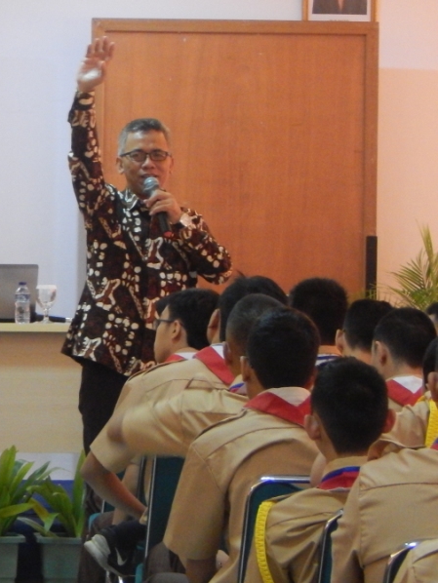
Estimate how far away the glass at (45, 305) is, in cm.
1655.0
